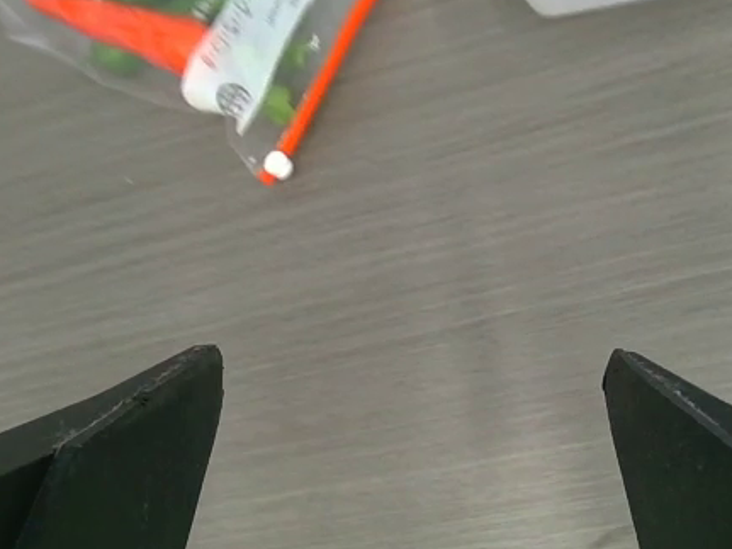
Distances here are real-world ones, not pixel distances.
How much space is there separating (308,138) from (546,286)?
192mm

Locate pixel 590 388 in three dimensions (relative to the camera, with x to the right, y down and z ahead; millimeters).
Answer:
(131, 66, 378)

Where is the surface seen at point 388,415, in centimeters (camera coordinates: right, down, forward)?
(1.4, 8.7, 41.2)

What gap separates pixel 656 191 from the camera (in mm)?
386

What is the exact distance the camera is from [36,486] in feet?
0.272

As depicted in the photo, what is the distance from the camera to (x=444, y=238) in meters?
0.422

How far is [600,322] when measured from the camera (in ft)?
1.255

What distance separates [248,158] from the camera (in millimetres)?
456

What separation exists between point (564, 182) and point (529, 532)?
0.210m

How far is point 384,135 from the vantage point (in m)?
0.447

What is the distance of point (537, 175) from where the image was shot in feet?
1.347

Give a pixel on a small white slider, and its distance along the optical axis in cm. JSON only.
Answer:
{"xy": [279, 165], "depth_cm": 44.2}

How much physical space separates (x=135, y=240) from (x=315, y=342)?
6.29 inches

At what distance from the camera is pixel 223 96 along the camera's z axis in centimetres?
43.4

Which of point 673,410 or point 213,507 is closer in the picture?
point 673,410

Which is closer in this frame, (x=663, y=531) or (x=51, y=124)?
(x=663, y=531)

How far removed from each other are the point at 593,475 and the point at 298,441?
0.599ft

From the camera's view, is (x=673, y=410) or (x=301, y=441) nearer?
(x=673, y=410)
